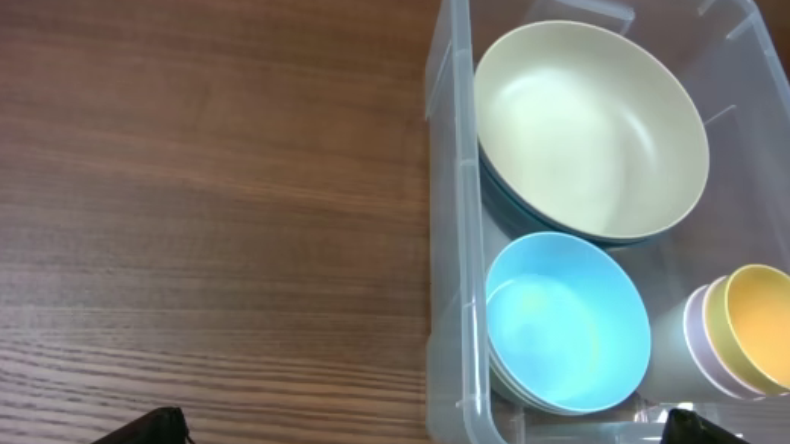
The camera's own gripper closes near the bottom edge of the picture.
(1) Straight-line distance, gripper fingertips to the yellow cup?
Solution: 11.6 inches
